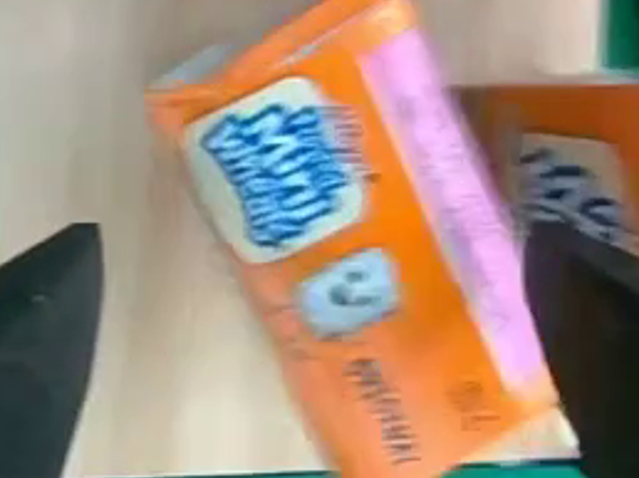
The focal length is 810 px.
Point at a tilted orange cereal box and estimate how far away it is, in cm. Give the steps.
Position in the image: (352, 246)
Opposite edges: (265, 34), (482, 457)
Span in the image = sqrt((482 - 265)^2 + (457 - 34)^2) = 475 px
Actual span ≈ 7.1 cm
Distance = focal length * actual span / span in the image = 810 * 7.1 / 475 = 12.1 cm
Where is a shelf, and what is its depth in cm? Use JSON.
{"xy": [53, 60], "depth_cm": 22.9}
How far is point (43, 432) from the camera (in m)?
0.08
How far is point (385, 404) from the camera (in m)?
0.12
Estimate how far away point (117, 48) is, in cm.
23.1
